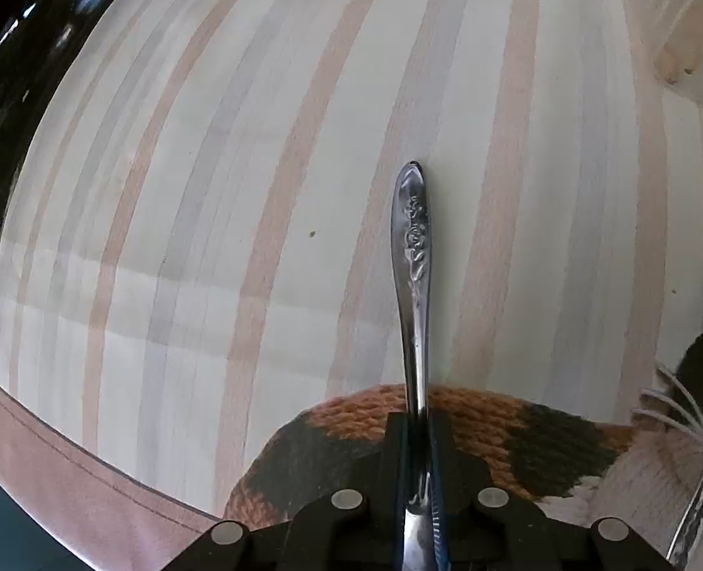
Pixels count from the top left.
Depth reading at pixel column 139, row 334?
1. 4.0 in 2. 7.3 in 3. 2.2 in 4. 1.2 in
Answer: 2
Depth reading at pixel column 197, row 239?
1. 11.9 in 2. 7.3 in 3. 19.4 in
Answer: 2
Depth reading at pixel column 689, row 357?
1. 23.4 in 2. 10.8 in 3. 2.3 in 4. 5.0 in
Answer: 4
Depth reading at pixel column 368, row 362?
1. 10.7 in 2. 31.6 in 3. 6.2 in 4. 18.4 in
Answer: 3
